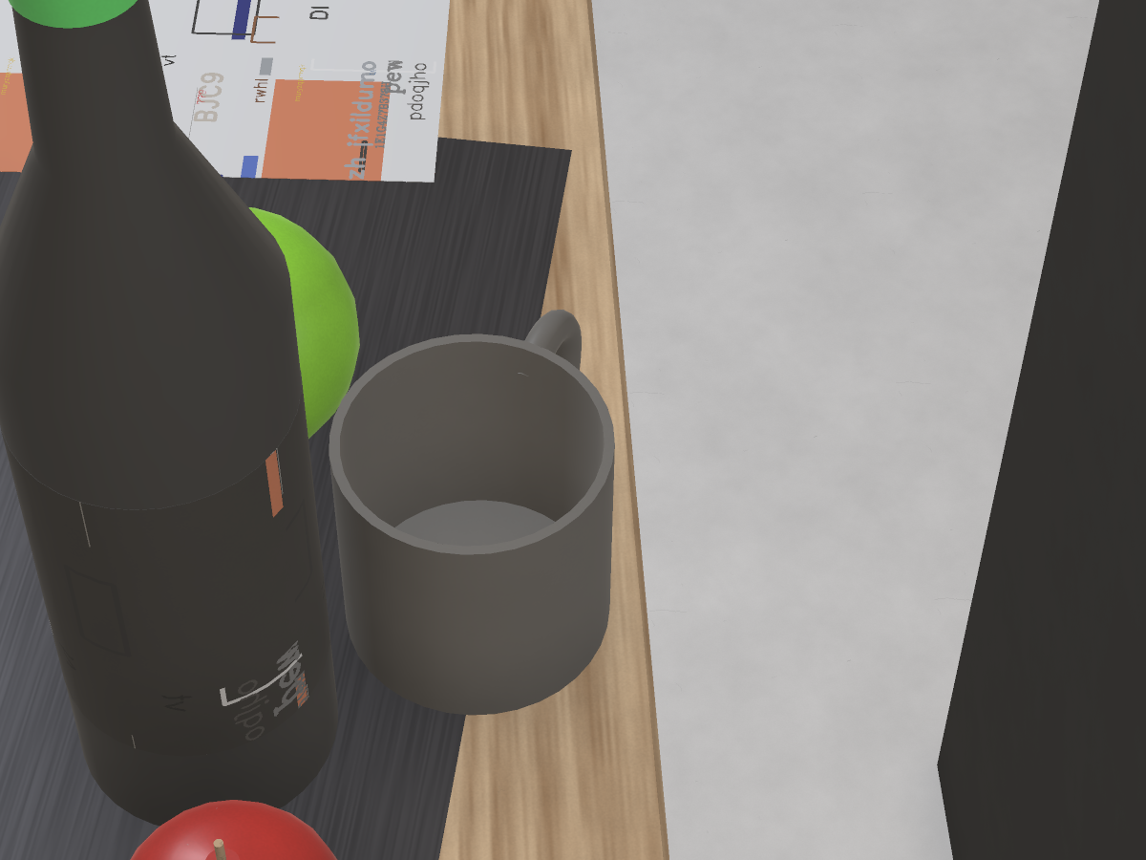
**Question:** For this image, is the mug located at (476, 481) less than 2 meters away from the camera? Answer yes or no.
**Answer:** yes

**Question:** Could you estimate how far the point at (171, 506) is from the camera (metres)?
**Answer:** roughly 0.633 meters

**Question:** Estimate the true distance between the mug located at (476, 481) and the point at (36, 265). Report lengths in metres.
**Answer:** roughly 0.244 meters

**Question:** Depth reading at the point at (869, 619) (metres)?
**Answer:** roughly 1.817 meters

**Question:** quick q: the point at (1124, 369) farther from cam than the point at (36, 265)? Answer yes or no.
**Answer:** yes

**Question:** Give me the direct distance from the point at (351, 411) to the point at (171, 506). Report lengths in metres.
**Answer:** roughly 0.124 meters

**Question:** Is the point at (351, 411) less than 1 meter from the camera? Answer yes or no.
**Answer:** yes

